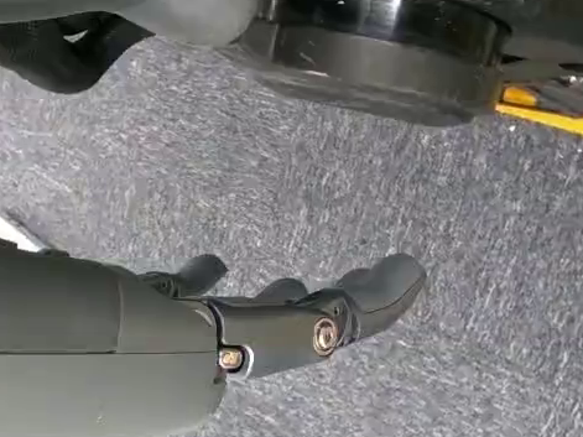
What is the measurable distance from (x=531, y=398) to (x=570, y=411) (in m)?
0.046

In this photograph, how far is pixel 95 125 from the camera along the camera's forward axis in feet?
3.657

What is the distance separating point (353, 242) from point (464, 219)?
172 millimetres

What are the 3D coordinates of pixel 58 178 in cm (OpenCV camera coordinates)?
(-52.9, -9.0, 120.0)

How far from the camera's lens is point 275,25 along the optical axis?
20.1cm

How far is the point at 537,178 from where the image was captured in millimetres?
673

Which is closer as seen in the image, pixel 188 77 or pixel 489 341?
pixel 489 341

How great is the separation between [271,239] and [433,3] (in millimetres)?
731

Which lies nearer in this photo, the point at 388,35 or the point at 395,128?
the point at 388,35

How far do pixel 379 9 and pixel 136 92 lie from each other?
3.049 ft

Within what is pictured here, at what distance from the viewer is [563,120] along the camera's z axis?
0.650 metres

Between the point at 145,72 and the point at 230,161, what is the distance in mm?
265

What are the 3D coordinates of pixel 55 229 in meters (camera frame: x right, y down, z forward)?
(-0.551, 0.026, 1.228)

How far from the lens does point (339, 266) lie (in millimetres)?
840

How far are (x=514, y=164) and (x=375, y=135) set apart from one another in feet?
0.641

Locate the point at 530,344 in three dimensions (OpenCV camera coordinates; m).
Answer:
(0.309, 0.164, 0.699)

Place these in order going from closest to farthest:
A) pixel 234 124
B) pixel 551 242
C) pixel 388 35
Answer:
pixel 388 35
pixel 551 242
pixel 234 124

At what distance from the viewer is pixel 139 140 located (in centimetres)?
105.0

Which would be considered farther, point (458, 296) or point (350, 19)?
point (458, 296)

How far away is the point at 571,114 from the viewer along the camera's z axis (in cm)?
62.8

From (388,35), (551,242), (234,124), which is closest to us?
(388,35)

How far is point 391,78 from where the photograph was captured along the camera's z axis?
0.194 meters

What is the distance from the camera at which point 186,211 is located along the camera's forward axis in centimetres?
100.3
